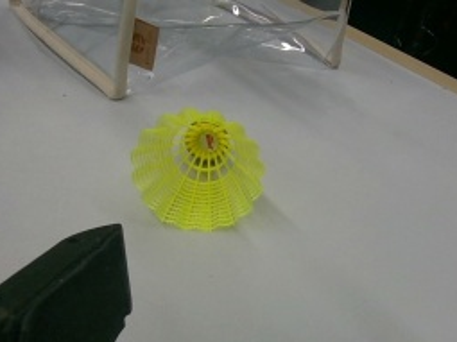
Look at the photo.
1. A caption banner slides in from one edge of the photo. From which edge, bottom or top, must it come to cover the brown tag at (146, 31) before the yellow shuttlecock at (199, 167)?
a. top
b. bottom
a.
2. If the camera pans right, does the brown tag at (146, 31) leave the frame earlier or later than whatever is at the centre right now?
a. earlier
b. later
a.
